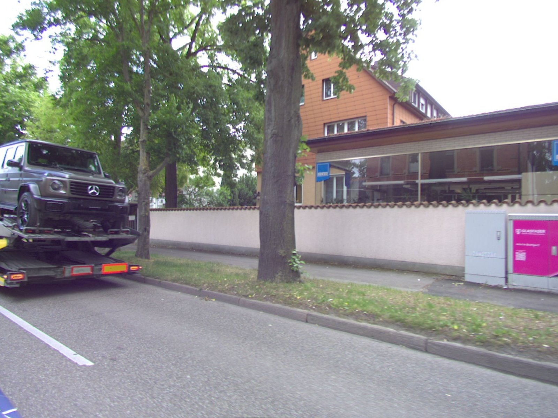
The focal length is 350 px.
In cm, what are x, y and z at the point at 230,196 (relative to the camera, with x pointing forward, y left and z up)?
(3571, 507, 125)

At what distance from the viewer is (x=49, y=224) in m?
5.78

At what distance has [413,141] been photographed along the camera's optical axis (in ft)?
37.9

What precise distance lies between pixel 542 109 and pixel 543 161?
21.9 ft

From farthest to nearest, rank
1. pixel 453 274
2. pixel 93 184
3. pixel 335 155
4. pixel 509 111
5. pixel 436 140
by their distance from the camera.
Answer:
pixel 335 155, pixel 436 140, pixel 509 111, pixel 453 274, pixel 93 184

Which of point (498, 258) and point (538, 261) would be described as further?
point (498, 258)

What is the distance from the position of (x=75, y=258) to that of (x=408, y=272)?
324 inches

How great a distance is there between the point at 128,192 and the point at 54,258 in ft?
11.9

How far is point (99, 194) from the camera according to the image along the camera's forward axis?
6.06m

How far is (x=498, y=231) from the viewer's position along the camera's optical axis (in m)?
7.81

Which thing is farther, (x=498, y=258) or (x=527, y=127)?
(x=527, y=127)

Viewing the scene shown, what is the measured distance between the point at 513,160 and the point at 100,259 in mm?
15111

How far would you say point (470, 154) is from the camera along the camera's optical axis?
1310cm

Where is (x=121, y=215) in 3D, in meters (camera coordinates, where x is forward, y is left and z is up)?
(6.70, 3.13, -0.12)

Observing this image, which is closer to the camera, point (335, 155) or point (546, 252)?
point (546, 252)

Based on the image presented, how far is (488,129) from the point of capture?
406 inches

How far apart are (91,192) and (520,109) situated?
34.0ft

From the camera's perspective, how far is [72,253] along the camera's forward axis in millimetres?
8083

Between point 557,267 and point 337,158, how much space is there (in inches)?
293

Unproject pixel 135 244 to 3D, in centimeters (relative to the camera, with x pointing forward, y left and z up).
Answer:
(770, 326, -78)

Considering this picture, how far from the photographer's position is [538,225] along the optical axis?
7.31 metres

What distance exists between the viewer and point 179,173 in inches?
839

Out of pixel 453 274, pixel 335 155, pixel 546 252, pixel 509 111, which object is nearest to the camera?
pixel 546 252
